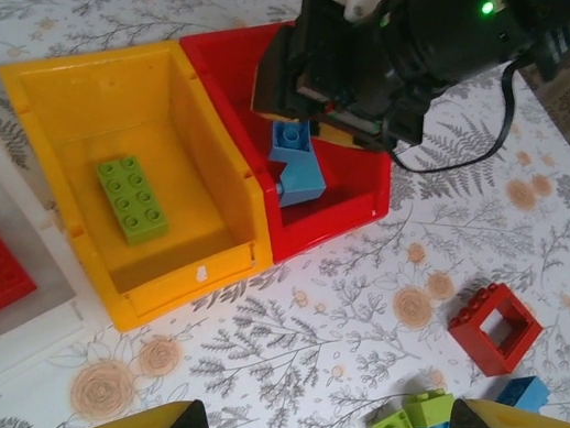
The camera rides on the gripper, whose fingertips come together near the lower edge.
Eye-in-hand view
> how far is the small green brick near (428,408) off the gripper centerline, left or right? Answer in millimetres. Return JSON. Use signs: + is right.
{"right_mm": 82}
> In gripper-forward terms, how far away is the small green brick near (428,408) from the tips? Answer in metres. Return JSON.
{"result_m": 0.181}
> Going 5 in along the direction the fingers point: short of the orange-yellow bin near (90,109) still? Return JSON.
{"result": true}
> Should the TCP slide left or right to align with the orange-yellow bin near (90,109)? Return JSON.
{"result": "left"}
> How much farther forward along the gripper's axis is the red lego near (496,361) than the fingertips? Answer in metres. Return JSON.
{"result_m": 0.232}
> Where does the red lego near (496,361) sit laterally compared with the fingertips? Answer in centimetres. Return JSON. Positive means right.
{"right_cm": 15.3}
